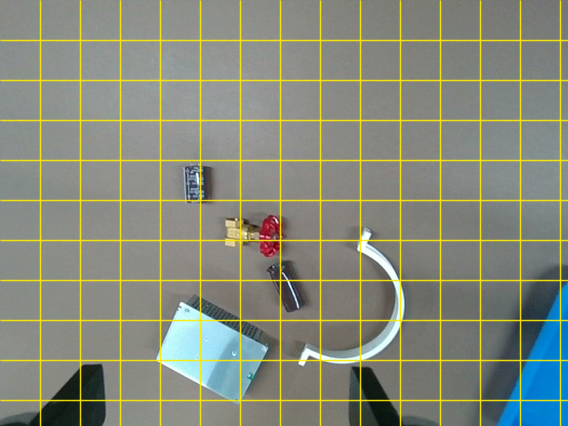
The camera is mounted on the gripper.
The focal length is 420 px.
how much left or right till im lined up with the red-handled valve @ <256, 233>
Right 0.014 m
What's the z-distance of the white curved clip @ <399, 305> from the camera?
0.508 m
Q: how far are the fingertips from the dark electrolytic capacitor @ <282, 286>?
0.373 m
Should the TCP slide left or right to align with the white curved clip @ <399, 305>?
Right
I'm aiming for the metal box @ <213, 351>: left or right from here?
Left
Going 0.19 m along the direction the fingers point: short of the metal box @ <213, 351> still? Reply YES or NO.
YES
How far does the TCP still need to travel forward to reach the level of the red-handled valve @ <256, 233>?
0.365 m
